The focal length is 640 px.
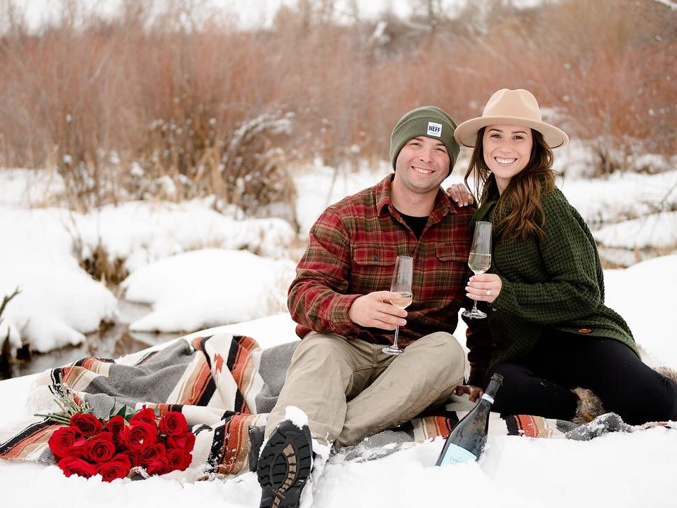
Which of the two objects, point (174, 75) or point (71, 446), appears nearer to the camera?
point (71, 446)

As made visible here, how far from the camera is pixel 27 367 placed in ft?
16.6

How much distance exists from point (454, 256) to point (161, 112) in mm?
7116

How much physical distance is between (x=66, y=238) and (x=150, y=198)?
6.19 ft

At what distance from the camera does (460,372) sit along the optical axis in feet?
9.60

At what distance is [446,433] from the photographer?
2.93 m

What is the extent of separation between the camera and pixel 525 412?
3053mm

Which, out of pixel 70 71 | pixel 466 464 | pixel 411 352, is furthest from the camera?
pixel 70 71

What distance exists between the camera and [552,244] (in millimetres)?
2951

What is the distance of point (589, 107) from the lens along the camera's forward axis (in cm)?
1151

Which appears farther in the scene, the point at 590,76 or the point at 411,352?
the point at 590,76

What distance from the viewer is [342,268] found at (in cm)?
318

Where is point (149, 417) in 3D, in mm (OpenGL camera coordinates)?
(-783, -678, -2696)

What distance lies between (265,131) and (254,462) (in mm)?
7682

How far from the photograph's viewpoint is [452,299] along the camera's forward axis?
3260mm

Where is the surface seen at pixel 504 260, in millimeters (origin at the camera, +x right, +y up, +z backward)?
(792, -31, -3055)

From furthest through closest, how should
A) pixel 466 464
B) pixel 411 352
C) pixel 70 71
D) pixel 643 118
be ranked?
pixel 643 118 > pixel 70 71 > pixel 411 352 > pixel 466 464

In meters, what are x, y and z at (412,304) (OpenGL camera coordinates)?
(0.37, -0.26, -3.24)

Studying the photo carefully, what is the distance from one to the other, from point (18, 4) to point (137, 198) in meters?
3.14

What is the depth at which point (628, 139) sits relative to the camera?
1110cm

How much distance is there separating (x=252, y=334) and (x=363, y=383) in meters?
1.65

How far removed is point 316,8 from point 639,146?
303 inches
